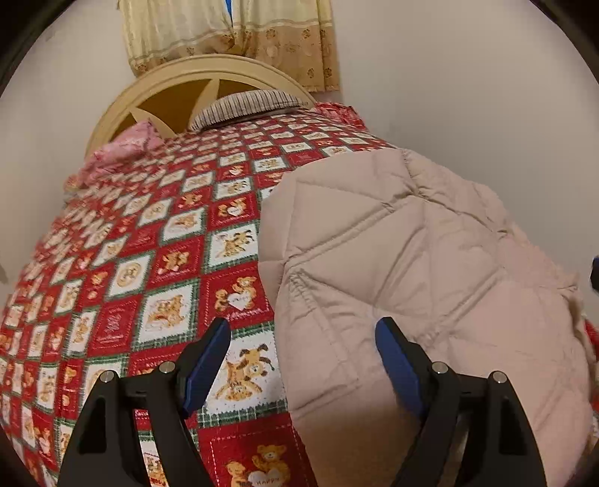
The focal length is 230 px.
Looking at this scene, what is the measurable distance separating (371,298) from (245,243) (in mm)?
237

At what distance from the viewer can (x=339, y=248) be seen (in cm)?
14.1

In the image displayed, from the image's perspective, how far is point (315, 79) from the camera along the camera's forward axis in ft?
4.179

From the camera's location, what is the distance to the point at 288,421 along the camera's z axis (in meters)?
0.157

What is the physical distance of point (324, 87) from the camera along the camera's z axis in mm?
1329

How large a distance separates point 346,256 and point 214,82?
1.619 metres

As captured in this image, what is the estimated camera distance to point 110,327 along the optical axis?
0.738ft

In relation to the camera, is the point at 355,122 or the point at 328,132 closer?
the point at 328,132

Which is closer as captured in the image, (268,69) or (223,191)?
(223,191)

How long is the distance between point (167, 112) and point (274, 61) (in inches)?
31.73

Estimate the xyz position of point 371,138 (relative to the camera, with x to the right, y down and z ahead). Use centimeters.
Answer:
(25.3, -43.4, 73.4)

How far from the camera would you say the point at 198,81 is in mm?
1064

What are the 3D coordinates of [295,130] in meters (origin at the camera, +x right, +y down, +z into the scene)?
(-0.025, -0.490, 0.798)

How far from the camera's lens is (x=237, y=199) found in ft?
1.389

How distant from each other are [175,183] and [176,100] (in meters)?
1.130

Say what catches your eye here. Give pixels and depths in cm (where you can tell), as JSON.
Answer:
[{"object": "striped pillow", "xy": [243, 107], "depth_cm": 103.1}, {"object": "teddy-bear bedspread", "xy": [180, 262], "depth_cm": 30.8}, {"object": "beige quilted jacket", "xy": [412, 262]}]

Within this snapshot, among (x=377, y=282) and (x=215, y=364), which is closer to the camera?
(x=215, y=364)

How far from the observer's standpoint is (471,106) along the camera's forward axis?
815 millimetres
